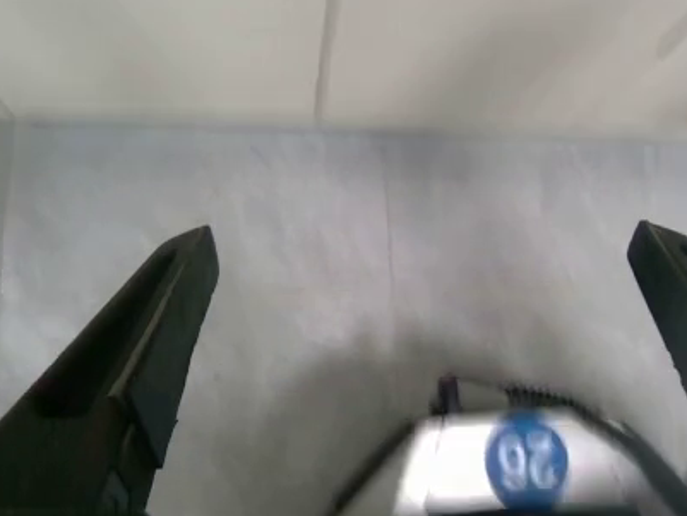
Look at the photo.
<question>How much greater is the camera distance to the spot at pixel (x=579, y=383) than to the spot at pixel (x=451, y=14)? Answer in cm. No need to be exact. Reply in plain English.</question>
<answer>Estimated 30 centimetres.</answer>
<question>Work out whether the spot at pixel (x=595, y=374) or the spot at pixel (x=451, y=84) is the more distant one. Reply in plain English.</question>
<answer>the spot at pixel (x=595, y=374)</answer>
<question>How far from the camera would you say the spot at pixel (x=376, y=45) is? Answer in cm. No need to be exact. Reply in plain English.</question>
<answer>Estimated at 66 centimetres.</answer>
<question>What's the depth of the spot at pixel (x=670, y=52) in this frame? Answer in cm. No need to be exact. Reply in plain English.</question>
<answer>About 67 centimetres.</answer>
